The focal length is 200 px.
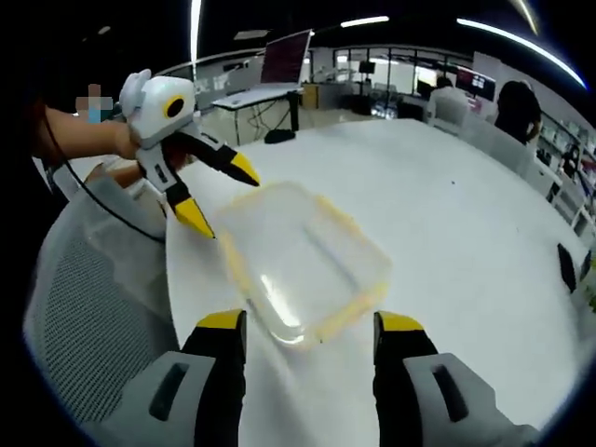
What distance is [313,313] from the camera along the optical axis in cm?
18.8

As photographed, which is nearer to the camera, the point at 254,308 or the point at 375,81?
the point at 254,308

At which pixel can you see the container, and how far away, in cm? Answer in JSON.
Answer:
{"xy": [303, 261], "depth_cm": 23.7}

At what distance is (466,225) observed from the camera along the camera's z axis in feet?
0.86

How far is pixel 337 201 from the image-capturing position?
320 mm

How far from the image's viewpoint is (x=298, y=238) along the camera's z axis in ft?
0.86

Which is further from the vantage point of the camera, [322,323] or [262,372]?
[322,323]

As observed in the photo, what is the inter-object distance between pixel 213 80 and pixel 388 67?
193.12 inches

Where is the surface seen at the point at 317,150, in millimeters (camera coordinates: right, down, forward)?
(29, -200, 489)

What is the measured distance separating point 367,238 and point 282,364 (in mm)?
187

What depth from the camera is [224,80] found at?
4.21m

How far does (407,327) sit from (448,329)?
0.14m

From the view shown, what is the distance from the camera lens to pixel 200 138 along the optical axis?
19.4cm

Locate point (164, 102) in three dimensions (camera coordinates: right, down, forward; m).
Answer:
(-0.132, -0.116, 0.120)

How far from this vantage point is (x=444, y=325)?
0.16 meters

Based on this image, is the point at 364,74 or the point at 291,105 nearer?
the point at 291,105

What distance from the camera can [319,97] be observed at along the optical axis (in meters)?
4.17

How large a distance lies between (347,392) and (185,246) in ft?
0.94

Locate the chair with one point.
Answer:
(84, 307)
